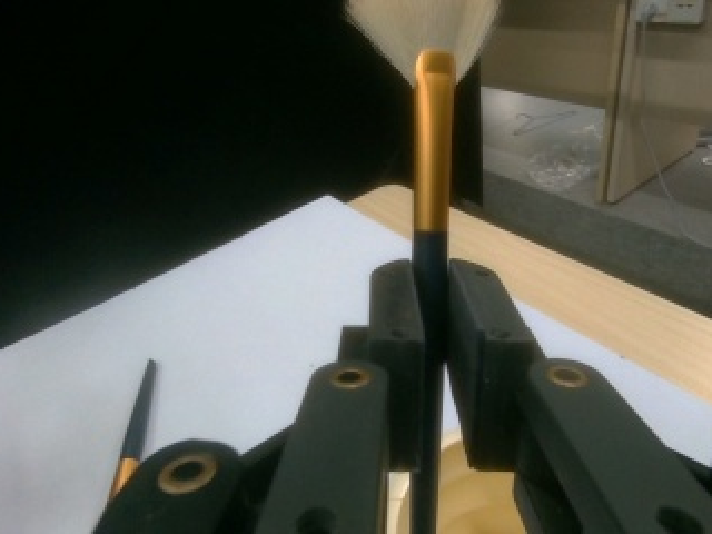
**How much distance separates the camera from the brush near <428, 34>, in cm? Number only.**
9

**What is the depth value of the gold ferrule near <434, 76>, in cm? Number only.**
8

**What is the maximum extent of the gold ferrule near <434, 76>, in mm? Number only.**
32

